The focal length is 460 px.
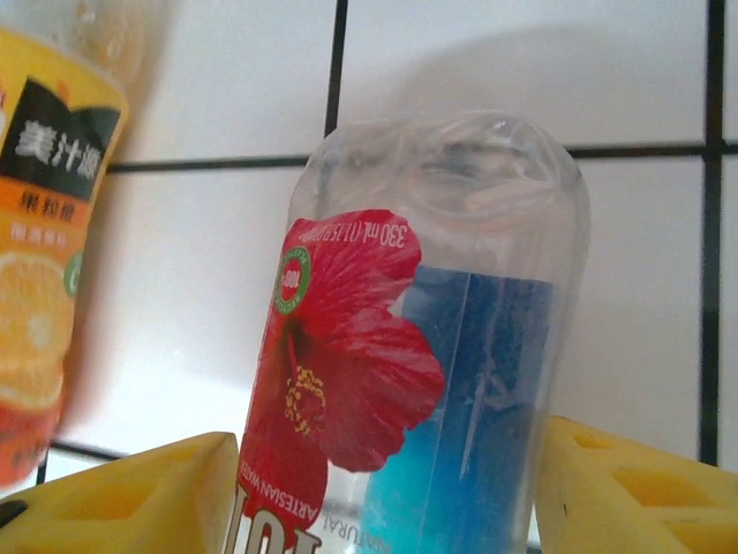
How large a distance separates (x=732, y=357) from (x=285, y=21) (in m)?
0.16

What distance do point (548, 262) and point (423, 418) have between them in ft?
0.12

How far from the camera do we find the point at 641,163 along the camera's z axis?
112 millimetres

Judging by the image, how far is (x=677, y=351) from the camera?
106 millimetres

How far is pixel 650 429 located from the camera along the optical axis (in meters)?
0.11

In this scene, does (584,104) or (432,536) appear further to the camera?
(584,104)

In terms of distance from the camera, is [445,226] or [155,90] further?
[155,90]

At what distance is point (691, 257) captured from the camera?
10.7 centimetres

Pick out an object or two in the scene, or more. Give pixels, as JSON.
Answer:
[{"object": "water bottle", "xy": [346, 381]}]

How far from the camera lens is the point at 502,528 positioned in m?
0.07

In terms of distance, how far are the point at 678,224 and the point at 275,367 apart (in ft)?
0.33

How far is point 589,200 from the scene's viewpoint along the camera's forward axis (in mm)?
115

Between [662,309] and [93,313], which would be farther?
[93,313]

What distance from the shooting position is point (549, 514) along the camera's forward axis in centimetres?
7.6

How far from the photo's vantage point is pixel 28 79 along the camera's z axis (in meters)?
0.12

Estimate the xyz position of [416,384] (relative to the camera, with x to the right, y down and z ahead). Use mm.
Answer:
(8, 16, 72)

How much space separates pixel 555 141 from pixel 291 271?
0.08m

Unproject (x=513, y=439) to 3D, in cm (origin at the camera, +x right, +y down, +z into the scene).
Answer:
(2.4, 2.6, 7.5)
